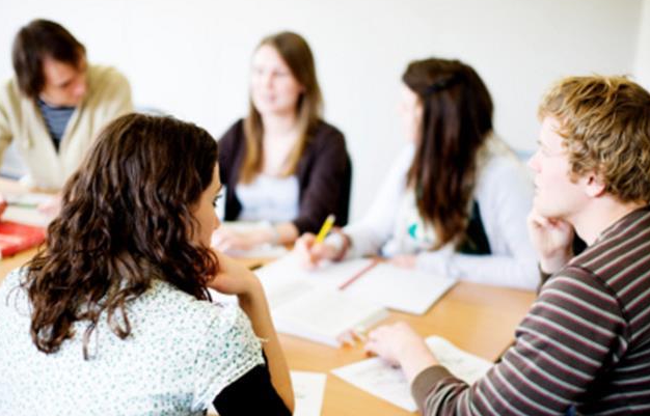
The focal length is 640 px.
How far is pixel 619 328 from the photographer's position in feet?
3.00

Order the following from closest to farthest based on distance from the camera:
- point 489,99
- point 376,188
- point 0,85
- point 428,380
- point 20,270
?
point 20,270, point 428,380, point 489,99, point 0,85, point 376,188

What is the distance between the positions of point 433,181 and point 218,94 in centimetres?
227

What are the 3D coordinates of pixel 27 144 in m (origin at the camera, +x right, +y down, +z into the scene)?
(-1.10, -0.24, 2.37)

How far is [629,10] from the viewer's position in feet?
9.17

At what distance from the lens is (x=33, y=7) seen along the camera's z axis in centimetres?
419

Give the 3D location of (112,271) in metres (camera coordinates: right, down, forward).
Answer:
(-0.29, 0.09, 0.86)

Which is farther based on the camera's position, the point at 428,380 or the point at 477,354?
the point at 477,354

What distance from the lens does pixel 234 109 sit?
152 inches

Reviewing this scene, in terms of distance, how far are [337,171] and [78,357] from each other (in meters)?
1.53

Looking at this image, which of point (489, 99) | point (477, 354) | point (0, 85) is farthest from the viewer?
point (0, 85)

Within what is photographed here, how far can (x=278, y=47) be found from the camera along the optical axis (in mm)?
2240

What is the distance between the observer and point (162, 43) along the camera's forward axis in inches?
155

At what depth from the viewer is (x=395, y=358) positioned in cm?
128

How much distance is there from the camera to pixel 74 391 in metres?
0.83

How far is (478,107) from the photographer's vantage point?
1.88m

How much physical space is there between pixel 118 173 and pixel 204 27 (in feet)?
10.3

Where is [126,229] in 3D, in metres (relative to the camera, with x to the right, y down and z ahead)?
(-0.27, 0.03, 0.87)

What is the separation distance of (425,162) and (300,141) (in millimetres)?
546

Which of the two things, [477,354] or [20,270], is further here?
[477,354]

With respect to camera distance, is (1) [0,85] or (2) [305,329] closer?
(2) [305,329]

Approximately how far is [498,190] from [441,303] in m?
0.43

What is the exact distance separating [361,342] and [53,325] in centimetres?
73
